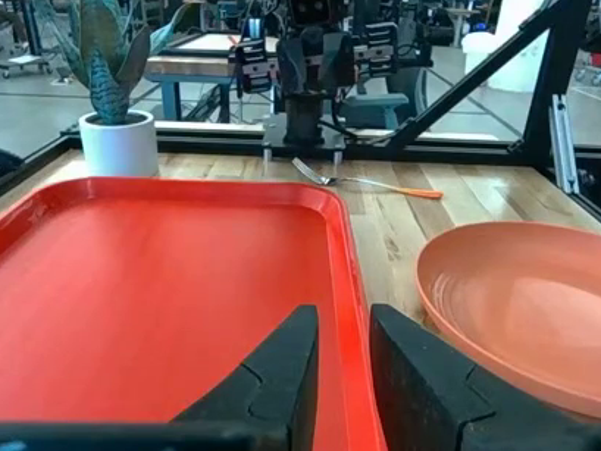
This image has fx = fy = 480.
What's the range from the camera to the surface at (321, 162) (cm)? Seen from the camera, the surface at (321, 162) lies at a depth of 73.8 cm.
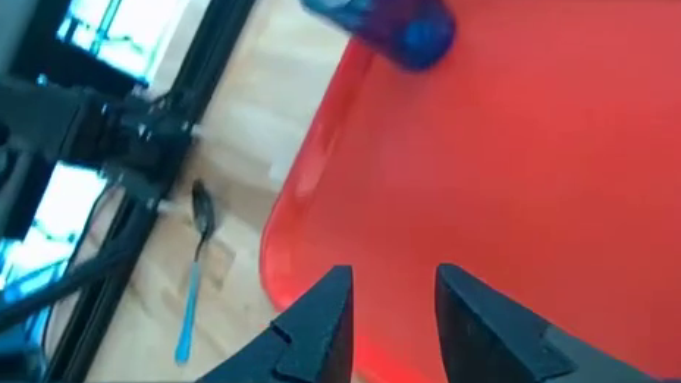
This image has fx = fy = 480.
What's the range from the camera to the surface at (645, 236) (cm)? Seen from the camera, the surface at (645, 236) lies at a depth of 27.6 cm.
